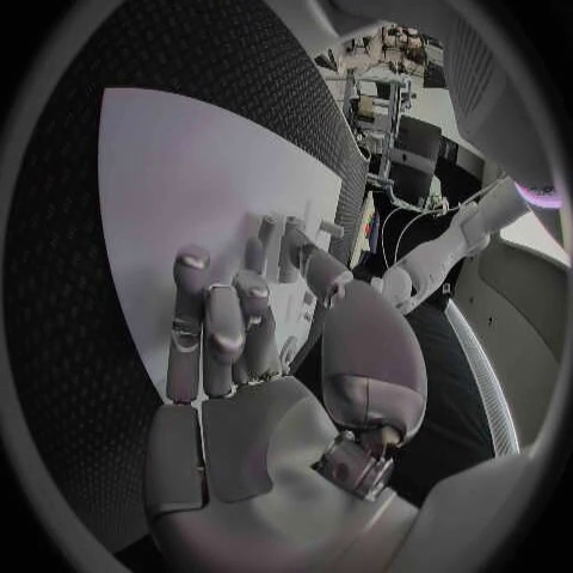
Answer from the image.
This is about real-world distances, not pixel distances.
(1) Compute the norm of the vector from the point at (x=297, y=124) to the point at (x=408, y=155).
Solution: about 1.187 m
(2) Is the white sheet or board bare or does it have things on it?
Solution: It has some small pale objects on it, near the robot's fingers.
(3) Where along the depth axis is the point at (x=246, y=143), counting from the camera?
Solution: about 0.111 m
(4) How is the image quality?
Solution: The image is dim and slightly grainy, with muted colours and dark, rounded corners from a wide-angle lens.
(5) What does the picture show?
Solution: A wide-angle view shows a grey robot hand reaching towards small pale objects on a white surface atop a dark textured table, with equipment in the background.
